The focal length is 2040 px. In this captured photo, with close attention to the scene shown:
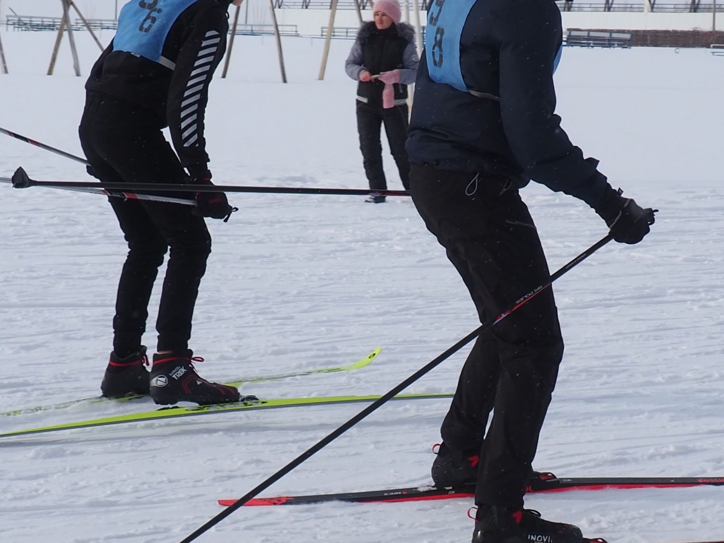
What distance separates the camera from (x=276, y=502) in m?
5.14

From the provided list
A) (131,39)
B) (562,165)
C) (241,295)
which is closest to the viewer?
(562,165)

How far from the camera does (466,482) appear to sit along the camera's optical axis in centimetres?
527

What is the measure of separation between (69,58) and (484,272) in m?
40.7

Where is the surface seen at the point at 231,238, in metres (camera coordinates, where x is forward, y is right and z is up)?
(11.77, -0.75, 0.19)

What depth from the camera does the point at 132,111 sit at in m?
6.11

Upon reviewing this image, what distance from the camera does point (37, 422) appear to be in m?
6.16

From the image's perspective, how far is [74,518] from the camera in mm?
4933

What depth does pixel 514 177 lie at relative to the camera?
15.0 feet

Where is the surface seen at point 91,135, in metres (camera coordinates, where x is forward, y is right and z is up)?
(6.20, -0.82, 0.41)

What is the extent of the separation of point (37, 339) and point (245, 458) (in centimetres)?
237

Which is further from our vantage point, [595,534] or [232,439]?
[232,439]

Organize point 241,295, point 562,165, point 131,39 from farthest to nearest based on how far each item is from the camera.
point 241,295 → point 131,39 → point 562,165

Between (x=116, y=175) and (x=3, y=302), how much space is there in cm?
261

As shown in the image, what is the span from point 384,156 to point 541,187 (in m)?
3.41

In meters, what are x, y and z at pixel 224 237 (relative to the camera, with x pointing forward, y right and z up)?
(11.79, -0.79, 0.19)

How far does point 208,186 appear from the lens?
224 inches

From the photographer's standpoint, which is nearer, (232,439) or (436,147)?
(436,147)

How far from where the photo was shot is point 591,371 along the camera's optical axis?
7.37 metres

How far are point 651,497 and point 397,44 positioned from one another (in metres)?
8.87

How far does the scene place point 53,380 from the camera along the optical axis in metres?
7.00

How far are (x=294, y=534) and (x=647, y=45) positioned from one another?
63.4 m

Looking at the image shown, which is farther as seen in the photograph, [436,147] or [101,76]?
[101,76]
